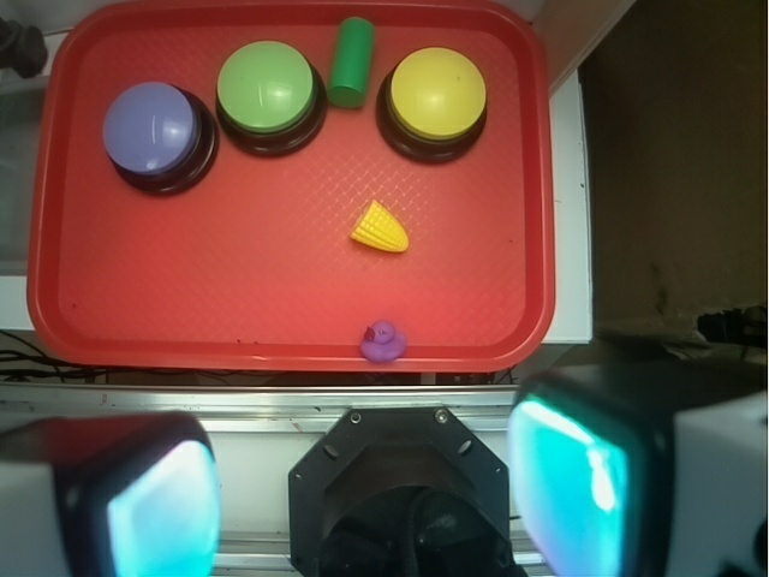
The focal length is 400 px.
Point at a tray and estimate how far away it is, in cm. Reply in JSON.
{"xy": [182, 289], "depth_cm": 30.5}
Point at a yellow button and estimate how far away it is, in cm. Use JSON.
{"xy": [437, 91], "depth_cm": 28.1}
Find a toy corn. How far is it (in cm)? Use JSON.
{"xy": [381, 227], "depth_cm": 28.6}
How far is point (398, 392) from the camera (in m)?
0.296
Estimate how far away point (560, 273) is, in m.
0.321
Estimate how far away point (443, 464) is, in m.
0.251
